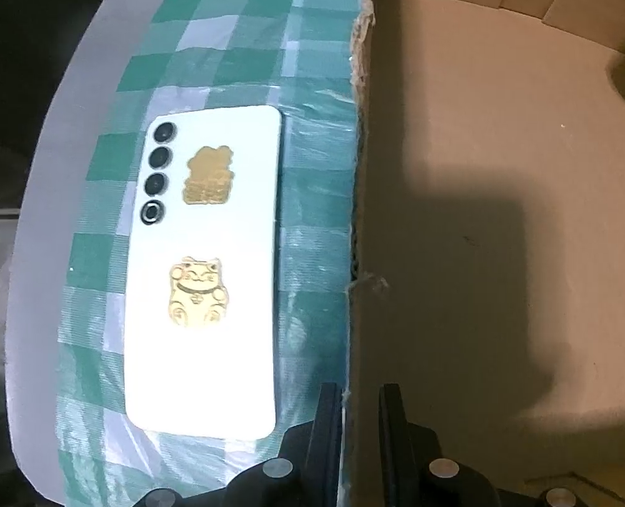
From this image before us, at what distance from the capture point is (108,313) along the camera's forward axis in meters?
0.17

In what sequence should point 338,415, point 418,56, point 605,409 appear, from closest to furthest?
1. point 338,415
2. point 605,409
3. point 418,56

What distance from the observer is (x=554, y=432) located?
15.2 cm

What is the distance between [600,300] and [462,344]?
3.46 inches

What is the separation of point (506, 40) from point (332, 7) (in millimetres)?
115

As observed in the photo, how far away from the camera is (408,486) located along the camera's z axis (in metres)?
0.07

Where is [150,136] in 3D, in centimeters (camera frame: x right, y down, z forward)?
(-8.8, -6.5, 18.9)

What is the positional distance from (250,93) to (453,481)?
19.8 centimetres

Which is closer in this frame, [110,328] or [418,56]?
[110,328]

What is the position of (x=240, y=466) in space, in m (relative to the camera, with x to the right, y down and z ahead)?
(-0.036, 0.097, 0.157)

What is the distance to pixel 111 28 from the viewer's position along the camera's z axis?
0.22 m

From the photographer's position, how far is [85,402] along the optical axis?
0.545ft

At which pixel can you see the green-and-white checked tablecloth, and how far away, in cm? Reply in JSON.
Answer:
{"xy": [259, 30], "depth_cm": 20.6}

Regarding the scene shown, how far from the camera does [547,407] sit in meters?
0.15

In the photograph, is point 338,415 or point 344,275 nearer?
point 338,415

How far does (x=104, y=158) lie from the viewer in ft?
0.64

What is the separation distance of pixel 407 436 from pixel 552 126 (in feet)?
0.65

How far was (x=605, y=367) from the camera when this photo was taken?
156mm
